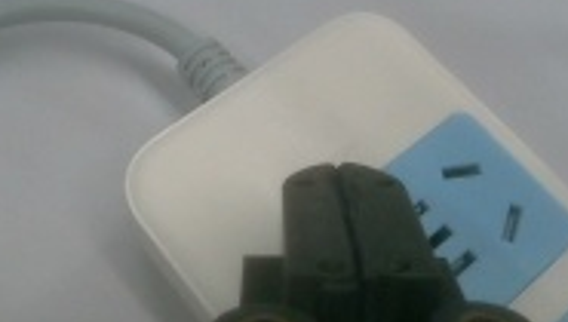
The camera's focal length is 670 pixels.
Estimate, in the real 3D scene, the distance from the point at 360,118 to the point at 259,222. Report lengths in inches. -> Straight line: 1.2 inches.
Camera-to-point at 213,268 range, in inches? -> 4.7 inches or so.
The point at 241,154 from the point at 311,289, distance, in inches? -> About 2.3 inches, straight-line.
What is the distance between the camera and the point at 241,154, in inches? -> Close to 5.1 inches.
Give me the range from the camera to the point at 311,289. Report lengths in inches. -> Roughly 3.0 inches from the viewpoint.
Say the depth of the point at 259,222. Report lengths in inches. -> Around 4.9 inches.
